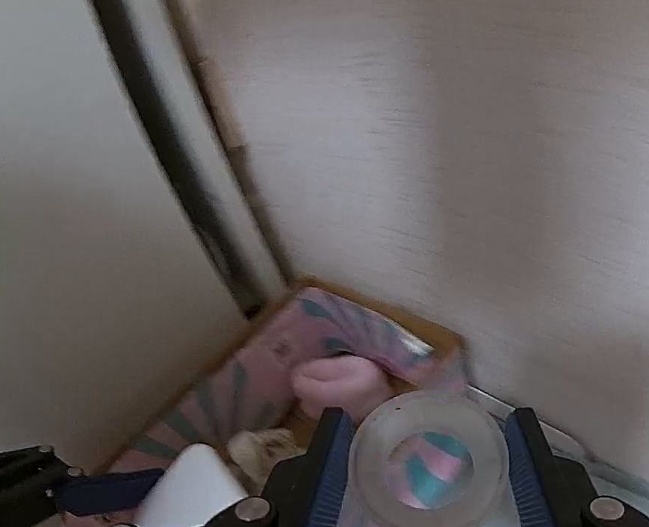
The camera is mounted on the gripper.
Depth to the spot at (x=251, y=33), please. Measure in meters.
0.247 m

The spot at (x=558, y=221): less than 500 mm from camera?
yes

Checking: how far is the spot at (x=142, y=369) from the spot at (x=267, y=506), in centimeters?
35.5 cm

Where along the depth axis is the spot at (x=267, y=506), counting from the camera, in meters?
0.076 m

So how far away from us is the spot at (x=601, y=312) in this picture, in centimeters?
20.0 cm

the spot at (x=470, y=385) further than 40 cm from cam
no

